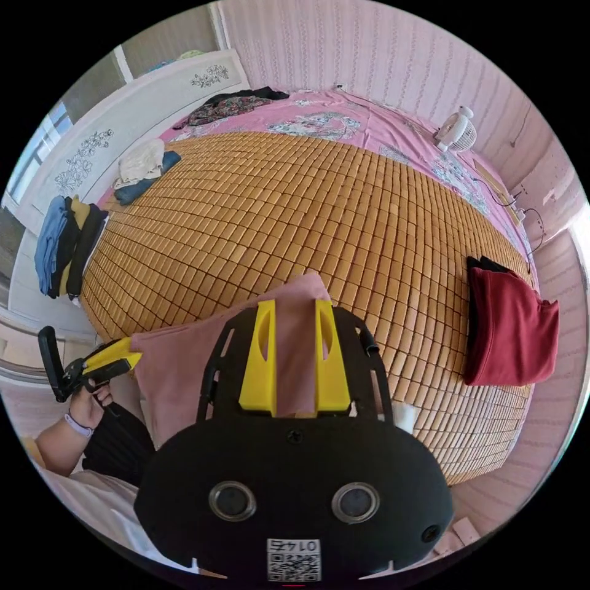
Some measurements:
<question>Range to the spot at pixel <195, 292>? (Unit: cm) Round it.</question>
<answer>Close to 28 cm.</answer>
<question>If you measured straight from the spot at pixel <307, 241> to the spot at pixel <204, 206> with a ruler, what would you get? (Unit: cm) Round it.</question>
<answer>That's roughly 27 cm.</answer>
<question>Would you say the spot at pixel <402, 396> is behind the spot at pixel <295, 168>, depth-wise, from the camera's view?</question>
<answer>No.</answer>
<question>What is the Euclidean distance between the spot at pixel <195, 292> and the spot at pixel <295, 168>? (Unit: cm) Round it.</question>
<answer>They're about 38 cm apart.</answer>
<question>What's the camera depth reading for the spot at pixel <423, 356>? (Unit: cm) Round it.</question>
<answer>That's 24 cm.</answer>
